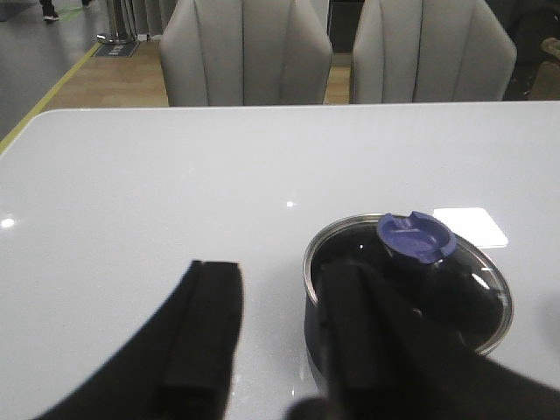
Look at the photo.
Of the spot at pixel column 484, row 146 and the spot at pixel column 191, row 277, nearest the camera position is the spot at pixel column 191, row 277.
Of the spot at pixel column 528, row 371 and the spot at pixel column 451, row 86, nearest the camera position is the spot at pixel column 528, row 371.
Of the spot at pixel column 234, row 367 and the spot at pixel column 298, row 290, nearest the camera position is the spot at pixel column 234, row 367.
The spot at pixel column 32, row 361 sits 39.0 cm from the camera.
